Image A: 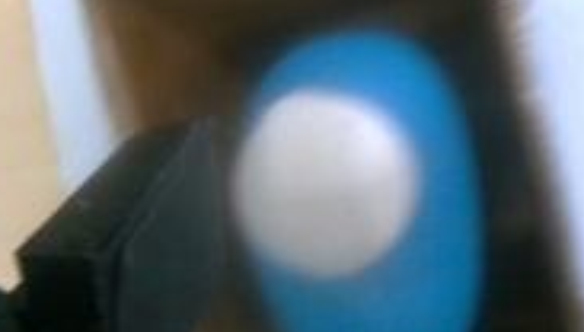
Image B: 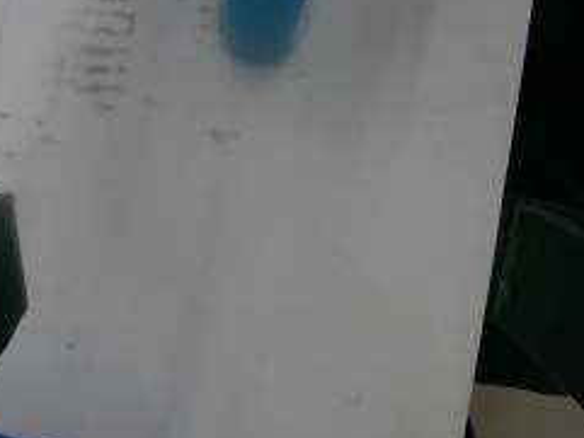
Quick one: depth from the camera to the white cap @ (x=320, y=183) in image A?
14.6 cm.
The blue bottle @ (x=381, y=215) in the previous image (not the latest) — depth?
14.5 cm.
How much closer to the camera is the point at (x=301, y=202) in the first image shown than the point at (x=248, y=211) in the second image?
14.8 cm.
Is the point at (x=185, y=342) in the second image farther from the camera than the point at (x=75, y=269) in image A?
Yes.
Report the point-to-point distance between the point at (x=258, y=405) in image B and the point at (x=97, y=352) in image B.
9.3 cm.
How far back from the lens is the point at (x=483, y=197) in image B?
31.2 cm.
